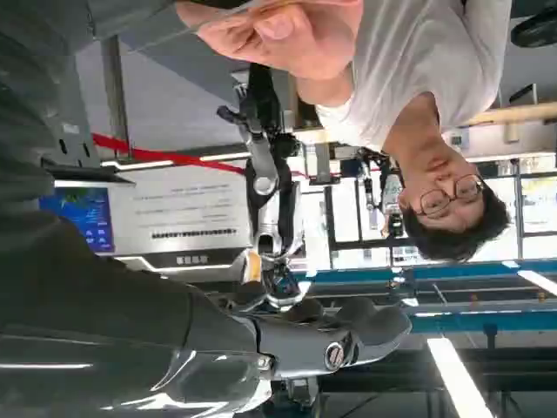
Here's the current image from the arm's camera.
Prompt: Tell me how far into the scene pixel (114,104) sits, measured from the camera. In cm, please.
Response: The depth is 180 centimeters.

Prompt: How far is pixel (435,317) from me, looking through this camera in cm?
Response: The depth is 392 centimeters.

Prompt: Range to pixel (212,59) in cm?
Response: 328 centimeters from the camera.

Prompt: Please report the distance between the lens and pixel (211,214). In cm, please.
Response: I'd say 749 centimeters.

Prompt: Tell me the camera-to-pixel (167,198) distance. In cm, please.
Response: Around 782 centimeters.

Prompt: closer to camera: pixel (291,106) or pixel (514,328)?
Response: It looks like pixel (291,106) is nearer.

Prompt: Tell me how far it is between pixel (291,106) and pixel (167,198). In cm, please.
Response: It comes to 583 centimeters.

